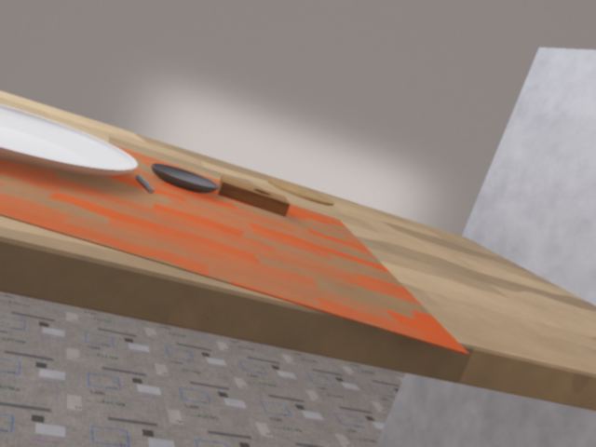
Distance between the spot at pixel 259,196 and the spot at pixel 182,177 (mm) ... 82
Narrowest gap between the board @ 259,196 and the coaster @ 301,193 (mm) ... 165
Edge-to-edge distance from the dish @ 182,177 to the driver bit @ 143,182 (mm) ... 28
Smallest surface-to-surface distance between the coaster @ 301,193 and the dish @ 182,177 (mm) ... 226
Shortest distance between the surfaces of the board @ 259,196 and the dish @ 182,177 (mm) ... 5
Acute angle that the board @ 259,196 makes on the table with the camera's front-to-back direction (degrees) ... 78
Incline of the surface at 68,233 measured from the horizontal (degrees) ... 3
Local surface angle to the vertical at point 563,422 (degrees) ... 0
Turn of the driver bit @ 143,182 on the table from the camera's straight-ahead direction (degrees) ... 32
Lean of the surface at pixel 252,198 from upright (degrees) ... 0
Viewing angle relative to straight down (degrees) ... 81
